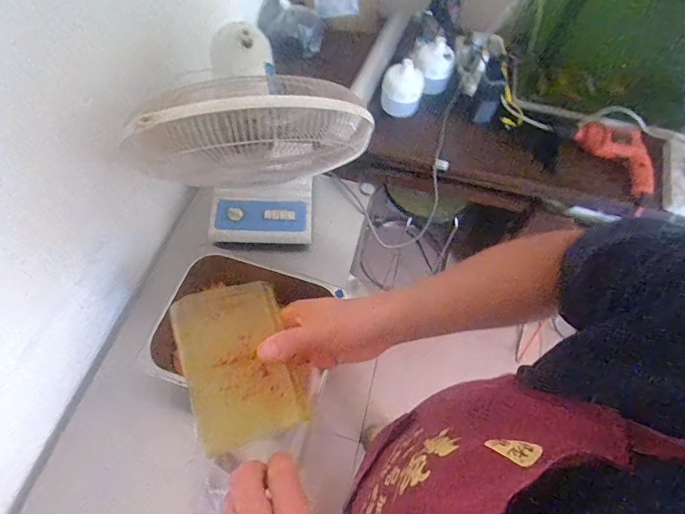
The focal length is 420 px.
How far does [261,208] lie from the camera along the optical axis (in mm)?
981

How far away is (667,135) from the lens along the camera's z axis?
1.129 m

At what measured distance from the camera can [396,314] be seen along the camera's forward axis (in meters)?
0.394

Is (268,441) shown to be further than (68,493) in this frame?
No

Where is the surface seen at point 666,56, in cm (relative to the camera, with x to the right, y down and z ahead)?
(88.1, -54.5, 116.8)

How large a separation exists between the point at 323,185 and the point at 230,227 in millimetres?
285

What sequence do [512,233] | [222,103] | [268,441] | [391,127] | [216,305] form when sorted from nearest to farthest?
[268,441], [216,305], [222,103], [391,127], [512,233]

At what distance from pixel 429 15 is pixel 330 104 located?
0.902 meters

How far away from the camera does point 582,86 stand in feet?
4.578

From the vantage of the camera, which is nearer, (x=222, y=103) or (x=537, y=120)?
(x=222, y=103)

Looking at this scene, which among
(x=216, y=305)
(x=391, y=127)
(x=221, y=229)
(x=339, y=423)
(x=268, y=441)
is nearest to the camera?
(x=268, y=441)

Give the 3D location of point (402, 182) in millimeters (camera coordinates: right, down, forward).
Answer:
(172, -216, 1213)

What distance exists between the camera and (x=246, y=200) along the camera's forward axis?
3.234 feet

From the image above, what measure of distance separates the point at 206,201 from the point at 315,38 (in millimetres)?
638

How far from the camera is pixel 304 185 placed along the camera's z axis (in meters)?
1.018

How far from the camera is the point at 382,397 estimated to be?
142.2cm

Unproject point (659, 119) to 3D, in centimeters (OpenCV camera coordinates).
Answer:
(101.9, -44.4, 138.3)

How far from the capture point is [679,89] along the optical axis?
125.1 centimetres

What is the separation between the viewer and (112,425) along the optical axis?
0.782m

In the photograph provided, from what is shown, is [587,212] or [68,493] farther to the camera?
[587,212]

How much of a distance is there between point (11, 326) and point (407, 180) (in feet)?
3.241

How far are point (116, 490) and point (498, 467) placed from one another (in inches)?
28.66

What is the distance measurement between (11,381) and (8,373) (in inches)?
0.67
